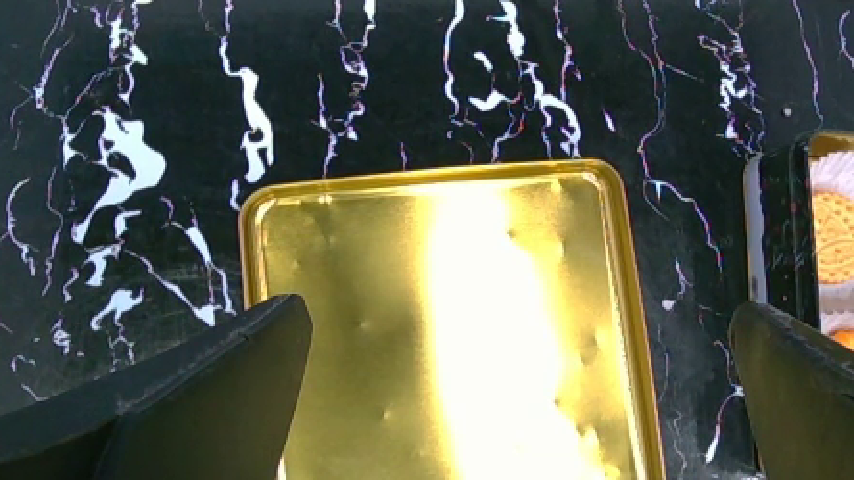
If the arm jogs its gripper a bit to the right in the camera image, does that move it away from or toward the orange cookie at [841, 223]?
a: toward b: away from
a
Trimming one side off the image so that the orange cookie stays in, which side goes, the left or right?
a: left b: right
a
